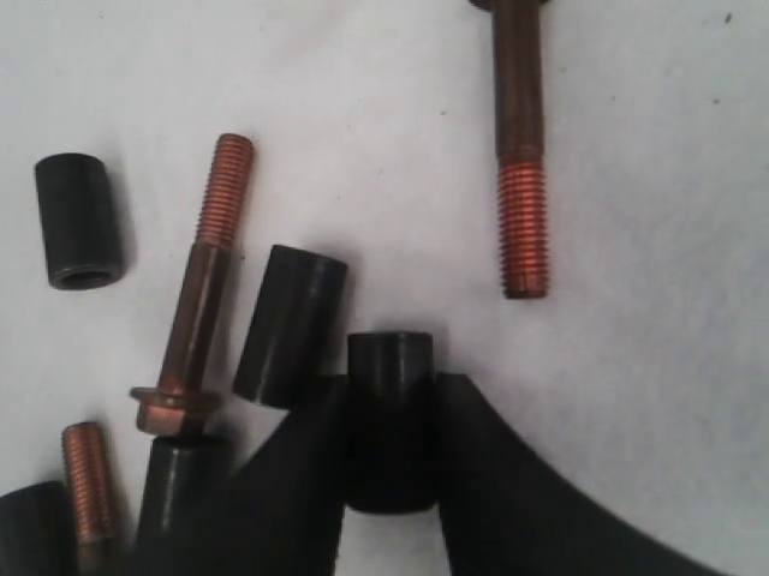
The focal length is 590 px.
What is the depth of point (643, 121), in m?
0.118
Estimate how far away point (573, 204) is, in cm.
12.1
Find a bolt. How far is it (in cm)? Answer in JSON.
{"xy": [174, 408], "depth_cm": 13.4}
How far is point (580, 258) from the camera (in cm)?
11.9
